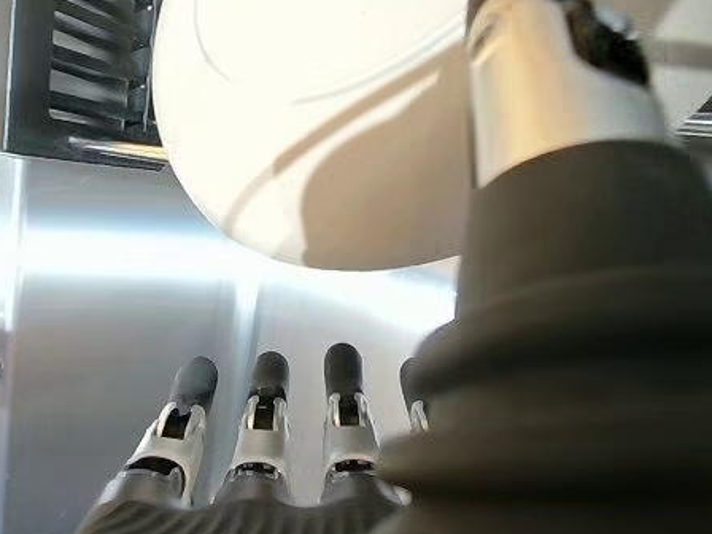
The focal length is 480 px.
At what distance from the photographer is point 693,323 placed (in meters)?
0.051

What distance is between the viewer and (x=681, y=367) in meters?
0.051

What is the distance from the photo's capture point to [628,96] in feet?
0.225

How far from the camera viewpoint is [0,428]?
21.9 centimetres

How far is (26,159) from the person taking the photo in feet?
0.642

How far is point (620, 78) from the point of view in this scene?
7.0 centimetres

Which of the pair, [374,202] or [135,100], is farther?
[135,100]

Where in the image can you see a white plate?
[339,65]

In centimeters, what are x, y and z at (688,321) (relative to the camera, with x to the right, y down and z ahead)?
(3.2, 0.5, 5.1)

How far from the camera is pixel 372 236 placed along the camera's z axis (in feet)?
0.417

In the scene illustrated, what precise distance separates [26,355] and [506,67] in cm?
23.9

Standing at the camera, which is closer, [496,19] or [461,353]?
[461,353]

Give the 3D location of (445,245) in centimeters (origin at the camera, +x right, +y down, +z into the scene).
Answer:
(2.3, -0.6, 12.7)

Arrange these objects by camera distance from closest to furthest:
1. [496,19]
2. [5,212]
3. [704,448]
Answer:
[704,448]
[496,19]
[5,212]

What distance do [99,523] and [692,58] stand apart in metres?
0.133

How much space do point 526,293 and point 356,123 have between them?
8.2 centimetres

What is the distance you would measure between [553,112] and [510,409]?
1.54 inches

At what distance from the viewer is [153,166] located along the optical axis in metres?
0.211
